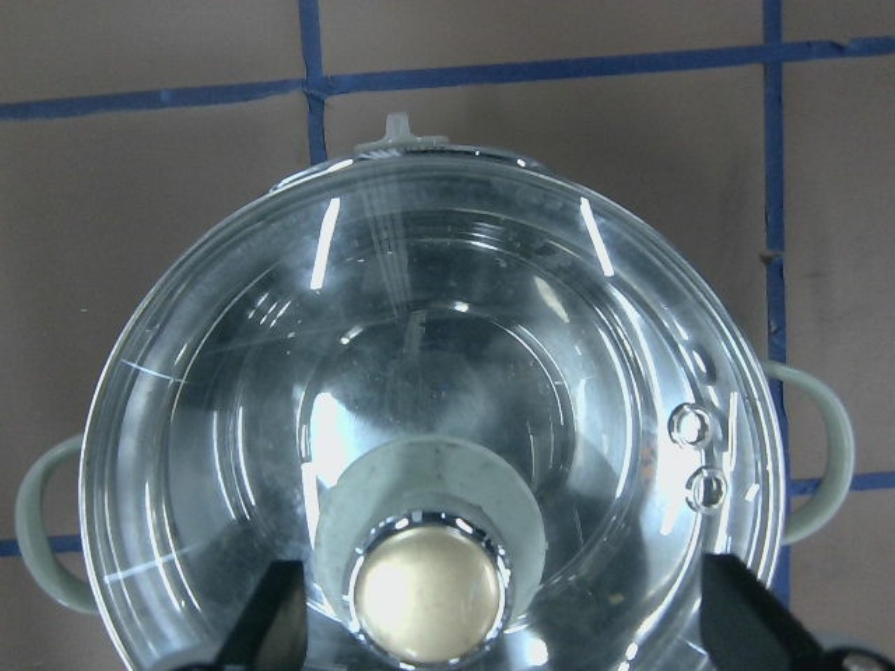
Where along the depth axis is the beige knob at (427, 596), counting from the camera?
It's roughly 16.5 centimeters from the lens.

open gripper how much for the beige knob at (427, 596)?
3.7 centimeters, roughly.

